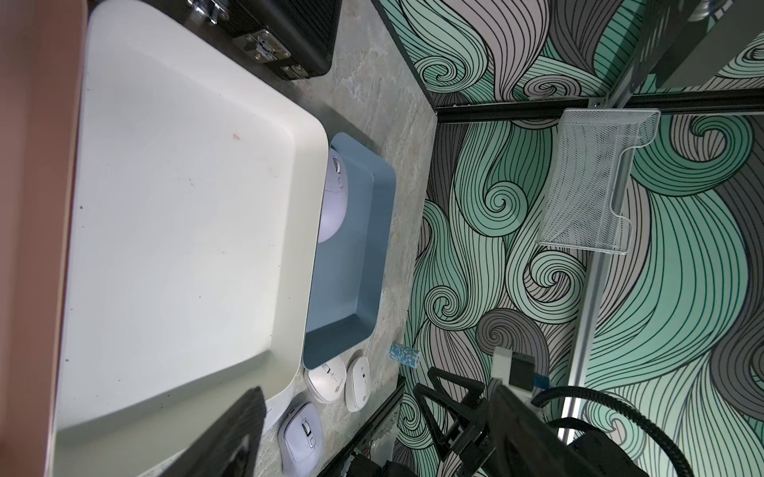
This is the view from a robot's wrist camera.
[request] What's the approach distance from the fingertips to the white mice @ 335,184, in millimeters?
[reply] ~260 mm
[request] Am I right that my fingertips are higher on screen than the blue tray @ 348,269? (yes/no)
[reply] No
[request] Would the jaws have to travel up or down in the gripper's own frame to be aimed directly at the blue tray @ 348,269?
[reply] Down
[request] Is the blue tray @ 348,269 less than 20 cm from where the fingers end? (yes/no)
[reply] No
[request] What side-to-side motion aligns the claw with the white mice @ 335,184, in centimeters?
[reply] 5.1 cm to the left
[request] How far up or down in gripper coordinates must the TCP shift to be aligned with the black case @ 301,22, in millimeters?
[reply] 138 mm up
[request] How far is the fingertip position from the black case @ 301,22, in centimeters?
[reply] ~24.6 cm
